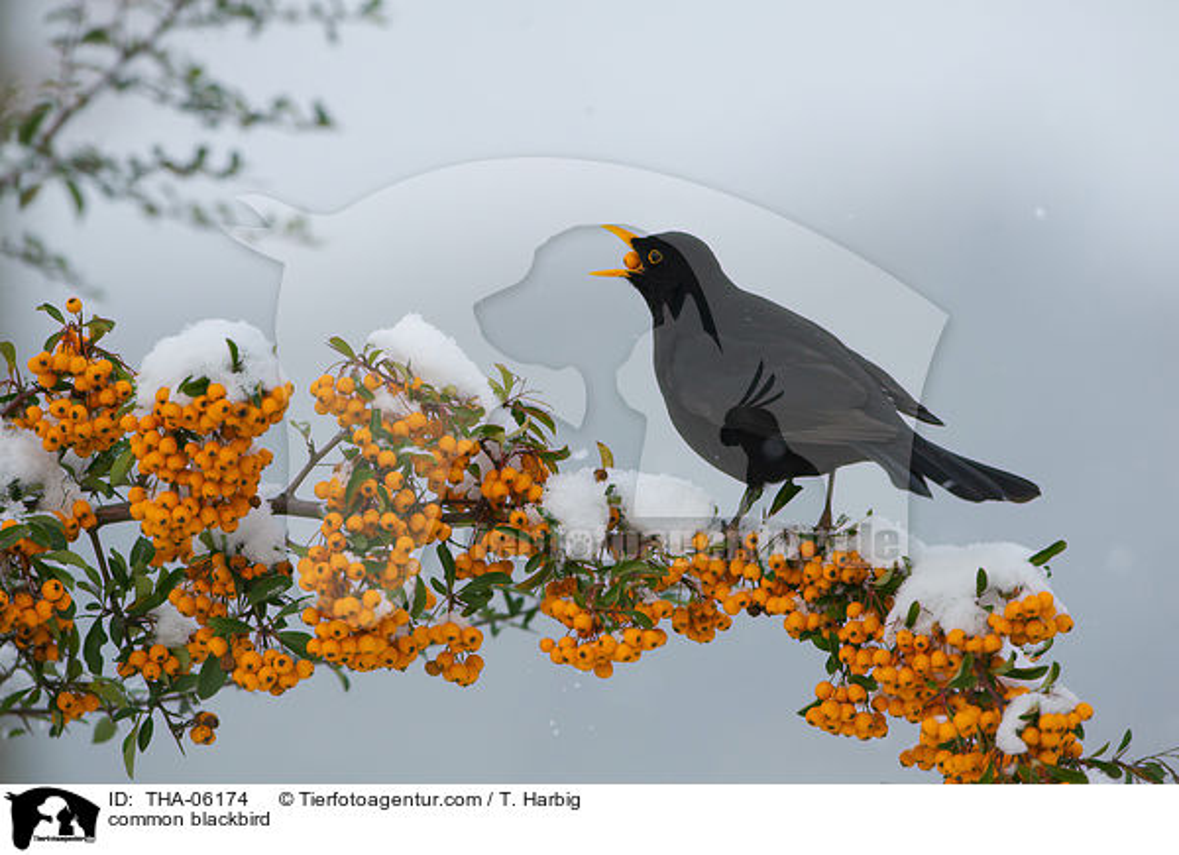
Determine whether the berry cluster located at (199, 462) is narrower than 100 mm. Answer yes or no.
Yes
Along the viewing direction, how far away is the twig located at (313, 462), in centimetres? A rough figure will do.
65 cm
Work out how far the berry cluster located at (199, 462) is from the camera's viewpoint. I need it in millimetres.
593 mm
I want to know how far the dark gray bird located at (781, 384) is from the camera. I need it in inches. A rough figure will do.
26 in
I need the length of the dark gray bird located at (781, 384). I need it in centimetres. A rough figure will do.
25 cm
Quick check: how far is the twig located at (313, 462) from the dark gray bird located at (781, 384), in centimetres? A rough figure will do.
23 cm
